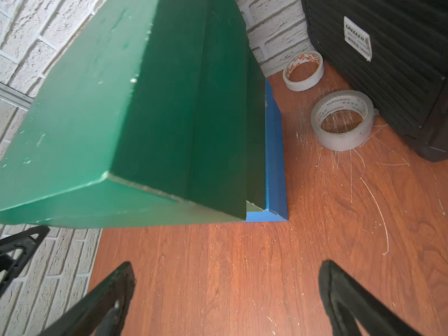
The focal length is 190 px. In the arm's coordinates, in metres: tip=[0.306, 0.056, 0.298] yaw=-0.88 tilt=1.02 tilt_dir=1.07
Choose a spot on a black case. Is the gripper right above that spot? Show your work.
Black case: pixel (405, 73)
Spot straight below the gripper: (320, 268)
Gap right in the picture ≈ 0.149 m
Gap up in the picture ≈ 0.192 m
Picture right, in the arm's axes = (cos(yaw), sin(yaw)) = (cos(-0.88), sin(-0.88)) = (0.637, -0.771)
Picture up, in the arm's axes = (-sin(yaw), cos(yaw)) = (0.771, 0.637)
Move = gap right × picture right + gap up × picture up = 0.149 × (0.637, -0.771) + 0.192 × (0.771, 0.637) = (0.243, 0.007) m
Goal = tip + move = (0.306, 0.056) + (0.243, 0.007) = (0.549, 0.063) m
Distance to move = √(0.243² + 0.007²) = 0.243 m
Lined up (within 0.02 m)? 0.243 ≥ 0.02, so no
